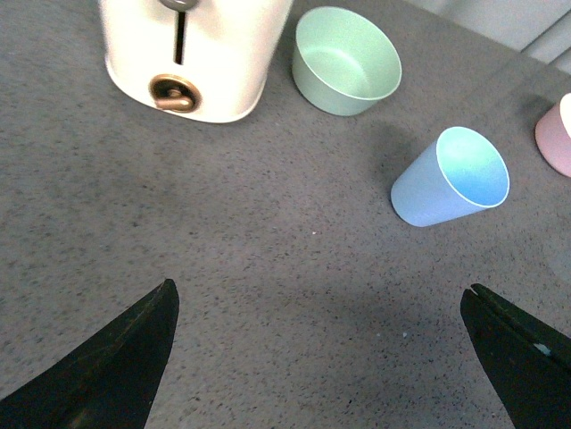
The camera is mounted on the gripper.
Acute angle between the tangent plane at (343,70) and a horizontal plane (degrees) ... 0°
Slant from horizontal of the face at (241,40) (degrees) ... 86°
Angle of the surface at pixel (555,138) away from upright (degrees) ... 8°
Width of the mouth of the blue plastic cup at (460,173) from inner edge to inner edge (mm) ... 74 mm
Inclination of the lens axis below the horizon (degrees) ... 59°
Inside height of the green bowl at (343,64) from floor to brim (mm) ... 44 mm
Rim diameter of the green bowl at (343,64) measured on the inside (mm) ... 119 mm
